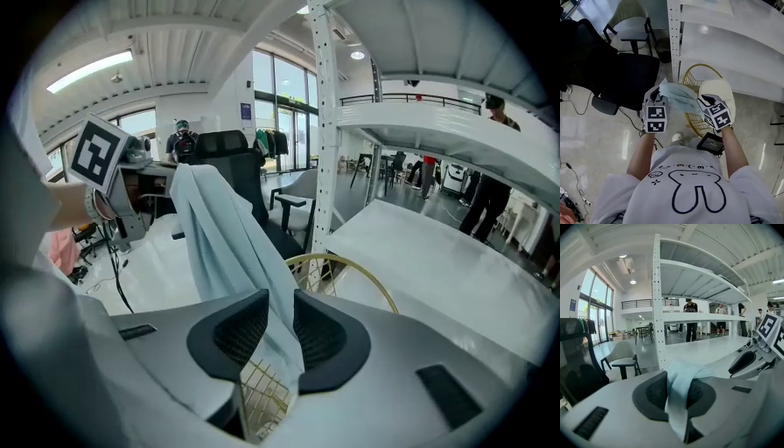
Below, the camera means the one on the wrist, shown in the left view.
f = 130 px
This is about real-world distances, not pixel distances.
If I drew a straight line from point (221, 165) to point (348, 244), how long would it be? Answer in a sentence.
Point (348, 244) lies at a distance from point (221, 165) of about 0.861 meters.

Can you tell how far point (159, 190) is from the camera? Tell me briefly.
Measured from the camera, point (159, 190) is 0.123 meters away.

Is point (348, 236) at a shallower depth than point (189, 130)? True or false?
true

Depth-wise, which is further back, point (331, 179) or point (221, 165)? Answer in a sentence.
Between point (331, 179) and point (221, 165), the object deeper in the scene is point (221, 165).

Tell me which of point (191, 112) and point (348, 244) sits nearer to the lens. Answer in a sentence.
Measured from the camera, the closer of point (191, 112) and point (348, 244) is point (348, 244).

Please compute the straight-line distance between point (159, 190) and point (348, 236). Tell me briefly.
The distance separating point (159, 190) and point (348, 236) is roughly 0.473 meters.

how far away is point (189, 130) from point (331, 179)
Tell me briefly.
Point (331, 179) and point (189, 130) sit about 2.994 meters from each other.

